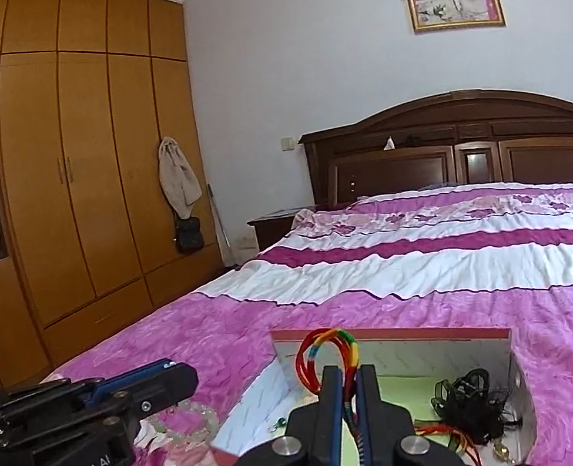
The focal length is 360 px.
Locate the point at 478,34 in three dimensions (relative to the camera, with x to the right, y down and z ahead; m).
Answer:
(1.021, -1.190, 1.630)

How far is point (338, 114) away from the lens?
84.32 inches

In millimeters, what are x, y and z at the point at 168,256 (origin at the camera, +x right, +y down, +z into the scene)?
(-803, 139, 2352)

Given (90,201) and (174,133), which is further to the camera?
(174,133)

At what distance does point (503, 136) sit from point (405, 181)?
24.48 inches

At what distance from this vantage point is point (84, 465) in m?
0.084

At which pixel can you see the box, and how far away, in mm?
(226, 450), 272 mm

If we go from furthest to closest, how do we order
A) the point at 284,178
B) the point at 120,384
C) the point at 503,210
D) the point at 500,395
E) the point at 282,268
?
the point at 284,178
the point at 503,210
the point at 282,268
the point at 500,395
the point at 120,384

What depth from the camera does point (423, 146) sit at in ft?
6.232

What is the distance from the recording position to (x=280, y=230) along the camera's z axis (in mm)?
2124

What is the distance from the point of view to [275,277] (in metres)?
0.945

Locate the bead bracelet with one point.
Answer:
[185,419]

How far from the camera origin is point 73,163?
5.837 feet

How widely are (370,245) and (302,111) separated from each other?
1.420 meters

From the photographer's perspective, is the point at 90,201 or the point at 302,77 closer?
the point at 90,201

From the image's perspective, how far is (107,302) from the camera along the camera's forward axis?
1.911 m

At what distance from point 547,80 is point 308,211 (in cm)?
154.9

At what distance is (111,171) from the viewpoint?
199.9cm

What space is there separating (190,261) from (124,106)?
1184 mm

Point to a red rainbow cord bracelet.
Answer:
(327, 353)
